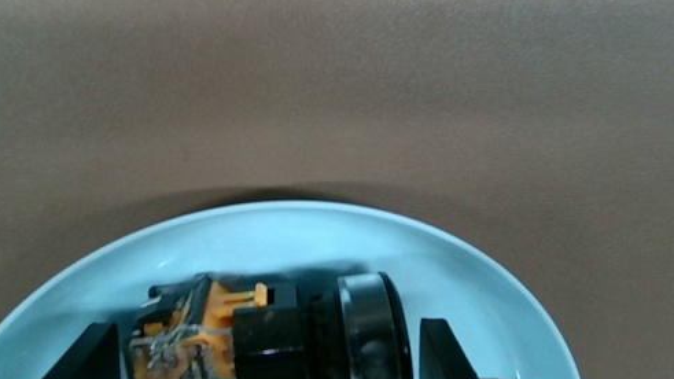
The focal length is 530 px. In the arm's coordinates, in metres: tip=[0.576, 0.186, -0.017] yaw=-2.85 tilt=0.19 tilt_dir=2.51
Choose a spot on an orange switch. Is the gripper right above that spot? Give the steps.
Orange switch: pixel (221, 374)
Going straight down, the gripper lands at: (271, 333)
Offset right in the image ≈ -0.013 m
Offset up in the image ≈ 0.014 m, ignoring height (the point only appears below the landing spot because of the viewpoint)
Image right, in the arm's axes = (cos(yaw), sin(yaw)) = (cos(-2.85), sin(-2.85)) = (-0.958, -0.287)
Image up, in the arm's axes = (-sin(yaw), cos(yaw)) = (0.287, -0.958)
Move = offset right * image right + offset up * image up = -0.013 * (-0.958, -0.287) + 0.014 * (0.287, -0.958) = (0.016, -0.010) m
New position = tip + move = (0.576, 0.186) + (0.016, -0.010) = (0.592, 0.176) m
Distance to move = sqrt(0.016^2 + (-0.010)^2) = 0.019 m
Lined up (within 0.02 m)? 0.019 < 0.02, so yes
